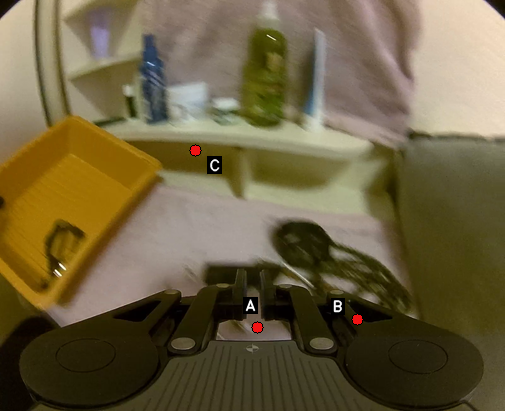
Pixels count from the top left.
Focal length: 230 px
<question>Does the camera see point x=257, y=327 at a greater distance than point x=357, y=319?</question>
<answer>Yes.</answer>
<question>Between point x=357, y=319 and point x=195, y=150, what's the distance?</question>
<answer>It comes to 15.6 in.</answer>
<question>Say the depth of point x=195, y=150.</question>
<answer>It's 15.9 in away.</answer>
